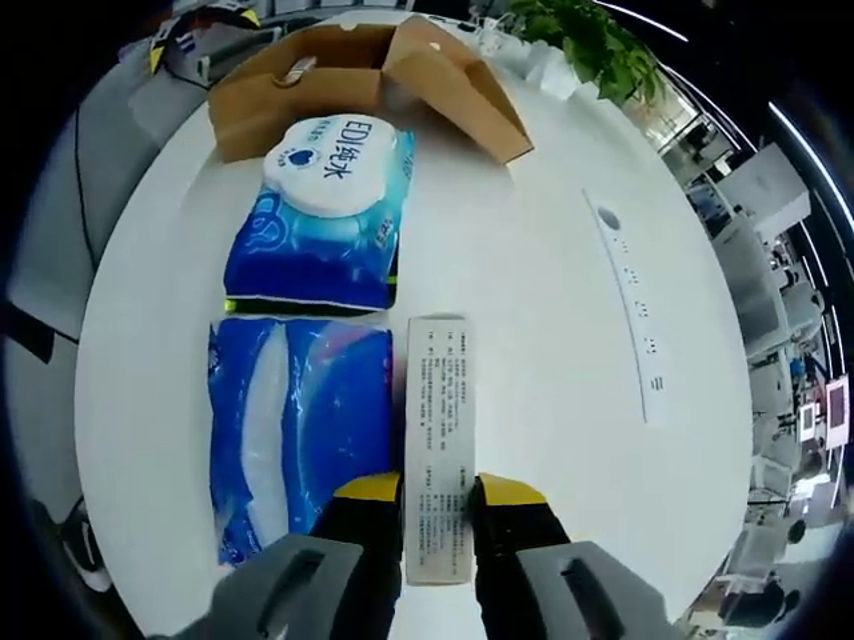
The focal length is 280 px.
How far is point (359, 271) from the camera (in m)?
0.13
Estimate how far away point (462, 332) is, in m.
0.12
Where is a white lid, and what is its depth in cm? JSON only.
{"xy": [327, 207], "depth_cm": 11.4}
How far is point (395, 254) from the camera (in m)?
0.18
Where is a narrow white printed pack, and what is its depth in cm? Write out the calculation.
Pixel: (438, 400)
Edges: (404, 450), (474, 451)
Apparent span = √((474 - 404)² + (451 - 450)²) = 70 px
Physical span ≈ 2.8 cm
Depth = focal length · physical span / apparent span = 280 · 2.8 / 70 = 11.2 cm
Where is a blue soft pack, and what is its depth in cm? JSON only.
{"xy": [300, 427], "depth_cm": 9.4}
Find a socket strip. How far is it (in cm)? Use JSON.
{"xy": [627, 300], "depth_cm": 25.6}
